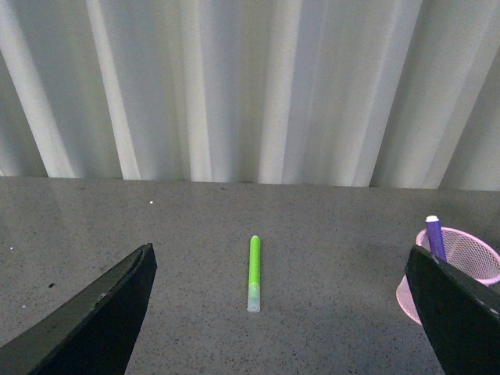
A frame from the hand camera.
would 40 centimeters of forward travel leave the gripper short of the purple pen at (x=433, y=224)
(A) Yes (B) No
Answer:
B
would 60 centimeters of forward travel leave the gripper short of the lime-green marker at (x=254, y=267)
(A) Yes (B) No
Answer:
B
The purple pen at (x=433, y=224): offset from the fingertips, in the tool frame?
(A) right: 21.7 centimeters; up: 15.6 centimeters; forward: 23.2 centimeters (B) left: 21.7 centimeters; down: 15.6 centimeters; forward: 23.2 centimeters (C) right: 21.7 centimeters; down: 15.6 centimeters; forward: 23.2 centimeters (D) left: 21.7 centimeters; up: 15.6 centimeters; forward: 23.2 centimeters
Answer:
C
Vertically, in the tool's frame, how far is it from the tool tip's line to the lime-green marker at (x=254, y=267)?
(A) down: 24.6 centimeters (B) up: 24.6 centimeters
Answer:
A
